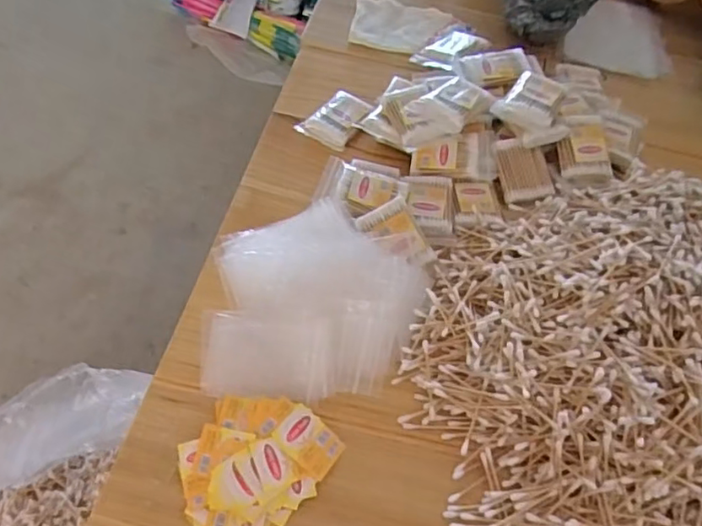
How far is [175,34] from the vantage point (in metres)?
1.534

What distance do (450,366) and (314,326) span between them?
12.1 centimetres

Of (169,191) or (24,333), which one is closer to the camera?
(24,333)

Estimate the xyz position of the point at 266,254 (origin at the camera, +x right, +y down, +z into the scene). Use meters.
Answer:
(-0.076, -0.008, 0.528)

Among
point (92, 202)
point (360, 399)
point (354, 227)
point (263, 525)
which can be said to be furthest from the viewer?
point (92, 202)

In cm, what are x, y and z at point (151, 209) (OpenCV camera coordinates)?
(-41.2, -11.1, 119.9)

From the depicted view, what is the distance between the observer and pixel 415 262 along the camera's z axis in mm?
558

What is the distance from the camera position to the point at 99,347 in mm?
1021

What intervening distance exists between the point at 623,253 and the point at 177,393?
1.282 feet

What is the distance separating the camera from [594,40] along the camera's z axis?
83.8cm

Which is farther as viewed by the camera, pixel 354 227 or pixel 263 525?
pixel 354 227

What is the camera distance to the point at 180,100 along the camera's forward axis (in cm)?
141.6

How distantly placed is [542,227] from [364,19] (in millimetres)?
411

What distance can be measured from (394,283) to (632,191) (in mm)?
260

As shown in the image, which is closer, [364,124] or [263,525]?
[263,525]

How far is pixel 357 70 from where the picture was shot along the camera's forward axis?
745 mm

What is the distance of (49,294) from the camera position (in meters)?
1.079

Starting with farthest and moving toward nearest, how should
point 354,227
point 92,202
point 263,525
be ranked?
point 92,202
point 354,227
point 263,525

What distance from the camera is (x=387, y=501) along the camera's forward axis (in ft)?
1.491

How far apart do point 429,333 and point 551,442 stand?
5.11 inches

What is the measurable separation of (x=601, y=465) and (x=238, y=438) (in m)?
0.275

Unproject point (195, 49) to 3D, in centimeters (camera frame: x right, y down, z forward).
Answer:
(-40.3, -55.3, 151.1)

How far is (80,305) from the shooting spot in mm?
1074
